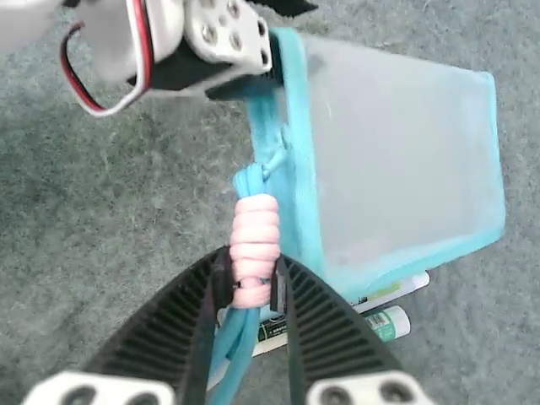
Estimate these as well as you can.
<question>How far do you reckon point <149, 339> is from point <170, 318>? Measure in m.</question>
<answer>That's roughly 0.008 metres.</answer>
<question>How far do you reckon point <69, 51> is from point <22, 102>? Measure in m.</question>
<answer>That's roughly 0.041 metres.</answer>
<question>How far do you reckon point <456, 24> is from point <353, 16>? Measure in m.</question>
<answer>That's roughly 0.091 metres.</answer>
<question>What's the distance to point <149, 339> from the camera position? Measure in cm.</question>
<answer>Roughly 8.8 centimetres from the viewpoint.</answer>
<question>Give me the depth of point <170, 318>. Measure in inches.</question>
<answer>I'd estimate 3.7 inches.</answer>
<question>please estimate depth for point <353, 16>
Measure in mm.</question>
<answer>Close to 279 millimetres.</answer>
